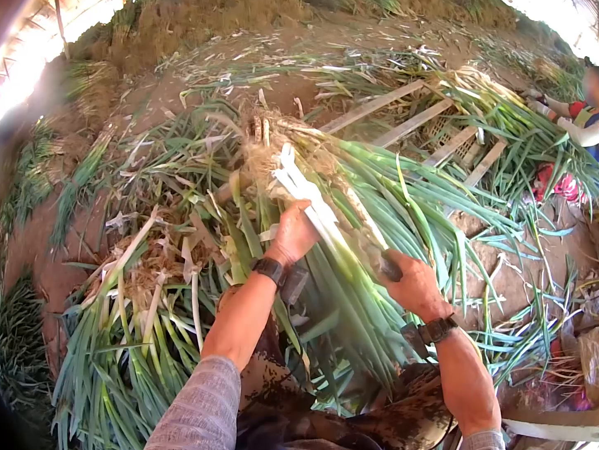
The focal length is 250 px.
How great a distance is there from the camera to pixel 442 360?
0.32 metres

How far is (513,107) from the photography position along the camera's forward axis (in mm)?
822

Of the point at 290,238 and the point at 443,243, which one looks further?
the point at 443,243

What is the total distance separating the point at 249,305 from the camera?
1.330 feet

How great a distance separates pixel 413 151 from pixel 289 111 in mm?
753

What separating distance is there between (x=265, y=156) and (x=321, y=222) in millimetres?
174

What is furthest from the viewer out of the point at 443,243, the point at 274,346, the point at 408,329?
the point at 443,243

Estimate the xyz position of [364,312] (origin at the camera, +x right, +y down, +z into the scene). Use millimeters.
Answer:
(145, 205, 552)

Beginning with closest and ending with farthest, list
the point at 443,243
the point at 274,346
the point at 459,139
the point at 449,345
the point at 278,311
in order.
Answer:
the point at 449,345 → the point at 274,346 → the point at 278,311 → the point at 443,243 → the point at 459,139

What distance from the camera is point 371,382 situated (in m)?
0.67

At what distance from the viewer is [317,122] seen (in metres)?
1.32

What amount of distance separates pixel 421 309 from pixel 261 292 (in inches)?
10.85

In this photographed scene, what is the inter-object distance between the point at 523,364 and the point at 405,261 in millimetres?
949

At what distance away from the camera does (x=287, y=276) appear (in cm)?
46.9

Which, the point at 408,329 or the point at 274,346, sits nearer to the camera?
the point at 408,329

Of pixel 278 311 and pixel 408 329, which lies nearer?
pixel 408 329

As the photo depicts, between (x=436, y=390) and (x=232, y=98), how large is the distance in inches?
70.12

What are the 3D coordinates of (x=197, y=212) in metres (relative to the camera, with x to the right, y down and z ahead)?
(-0.327, -0.040, 0.759)

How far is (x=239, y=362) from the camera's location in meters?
0.36

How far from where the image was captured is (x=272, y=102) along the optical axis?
56.67 inches

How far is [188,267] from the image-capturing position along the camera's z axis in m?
0.89

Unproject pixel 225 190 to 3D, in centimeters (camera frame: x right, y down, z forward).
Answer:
(-23.8, -10.8, 78.4)

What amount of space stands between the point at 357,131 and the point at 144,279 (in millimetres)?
1236
